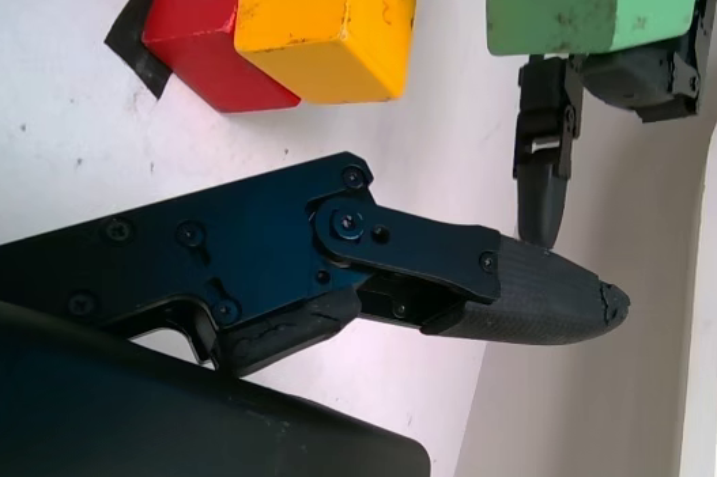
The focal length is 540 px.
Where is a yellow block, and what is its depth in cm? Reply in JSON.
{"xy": [335, 44], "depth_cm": 18.1}
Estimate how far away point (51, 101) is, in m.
0.18
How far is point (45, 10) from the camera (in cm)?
18.0
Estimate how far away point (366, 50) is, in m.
0.19
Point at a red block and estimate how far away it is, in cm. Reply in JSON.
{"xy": [192, 19], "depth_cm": 20.1}
